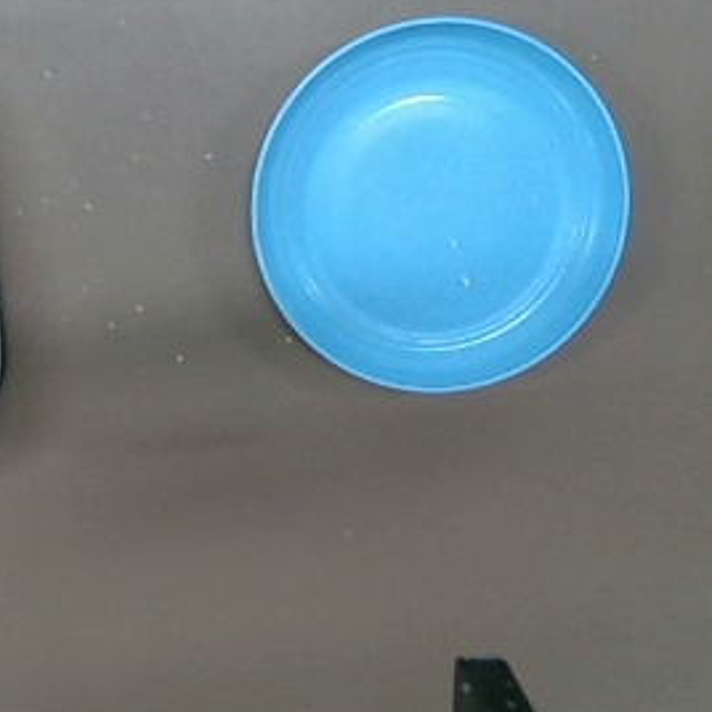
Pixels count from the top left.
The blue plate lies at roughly 55.6 cm from the camera.
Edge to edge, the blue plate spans 19.7 cm.
